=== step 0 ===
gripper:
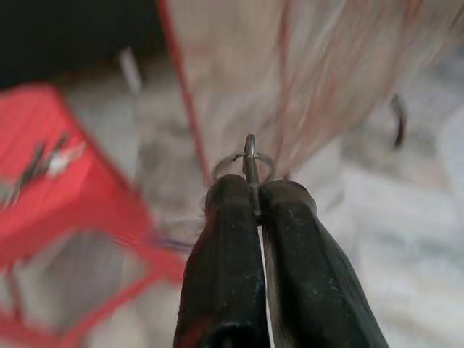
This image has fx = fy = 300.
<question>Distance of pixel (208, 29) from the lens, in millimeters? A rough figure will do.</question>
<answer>276 mm</answer>
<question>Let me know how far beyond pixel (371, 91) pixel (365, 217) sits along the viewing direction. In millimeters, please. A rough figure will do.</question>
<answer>198 mm</answer>
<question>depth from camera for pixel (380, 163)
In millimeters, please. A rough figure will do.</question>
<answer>898 mm</answer>
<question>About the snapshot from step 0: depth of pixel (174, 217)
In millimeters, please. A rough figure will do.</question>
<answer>828 mm</answer>
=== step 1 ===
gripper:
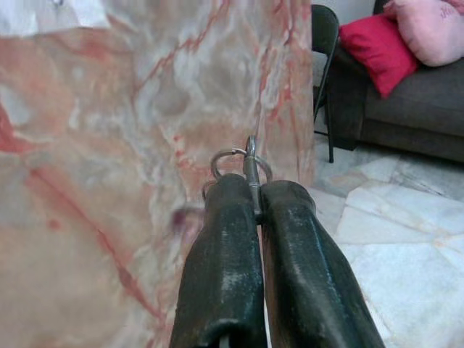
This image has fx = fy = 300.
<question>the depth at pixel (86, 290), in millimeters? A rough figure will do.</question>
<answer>335 mm</answer>
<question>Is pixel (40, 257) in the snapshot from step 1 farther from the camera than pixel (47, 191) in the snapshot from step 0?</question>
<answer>No</answer>
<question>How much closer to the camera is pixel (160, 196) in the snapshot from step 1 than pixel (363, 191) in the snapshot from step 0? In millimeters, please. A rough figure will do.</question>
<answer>442 mm</answer>
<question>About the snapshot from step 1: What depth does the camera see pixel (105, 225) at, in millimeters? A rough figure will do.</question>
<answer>341 mm</answer>
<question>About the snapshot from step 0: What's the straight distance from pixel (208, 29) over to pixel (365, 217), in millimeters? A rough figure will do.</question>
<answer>704 mm</answer>
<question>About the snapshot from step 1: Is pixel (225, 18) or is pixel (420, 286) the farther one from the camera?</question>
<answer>Pixel (420, 286)</answer>
